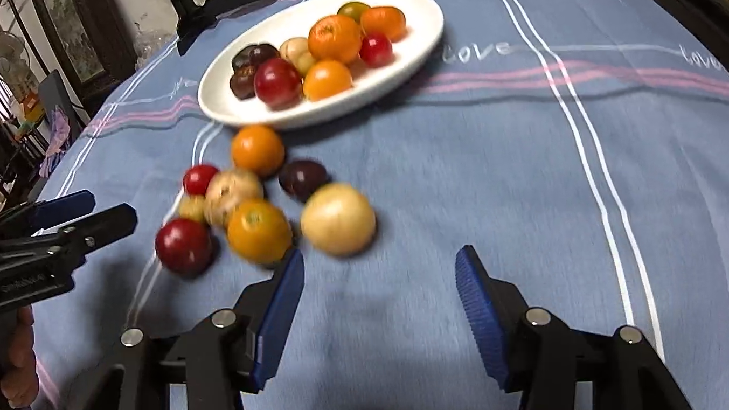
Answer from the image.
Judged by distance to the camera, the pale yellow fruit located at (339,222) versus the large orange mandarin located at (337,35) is closer.
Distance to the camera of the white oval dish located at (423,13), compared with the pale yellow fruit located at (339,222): farther.
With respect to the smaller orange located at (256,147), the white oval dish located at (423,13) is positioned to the right in the frame.
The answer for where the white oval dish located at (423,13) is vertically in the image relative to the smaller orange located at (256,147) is up.
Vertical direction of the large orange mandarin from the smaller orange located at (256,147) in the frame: up
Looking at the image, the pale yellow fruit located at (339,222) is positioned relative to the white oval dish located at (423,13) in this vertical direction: down.
